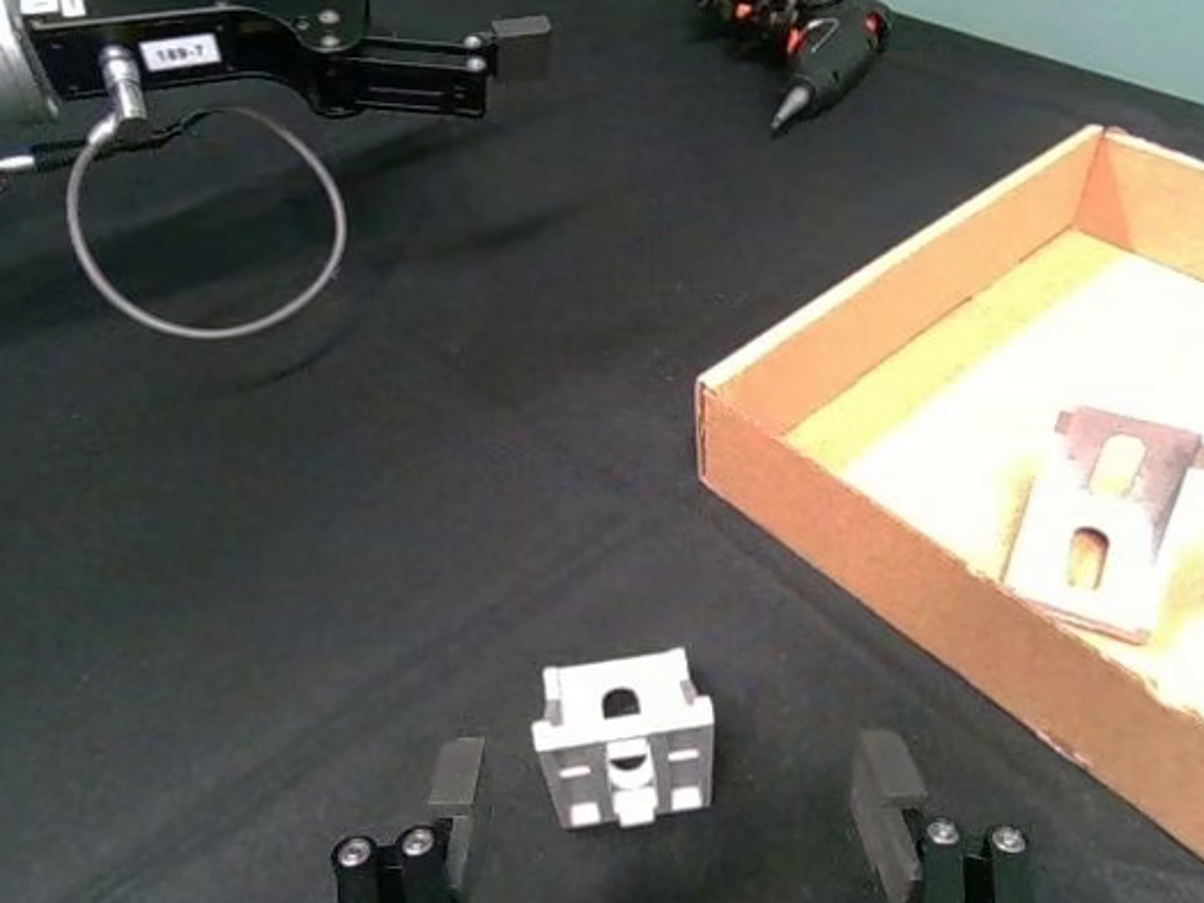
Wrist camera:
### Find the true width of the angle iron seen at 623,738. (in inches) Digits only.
1.4

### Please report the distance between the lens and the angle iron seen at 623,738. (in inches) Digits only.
6.9

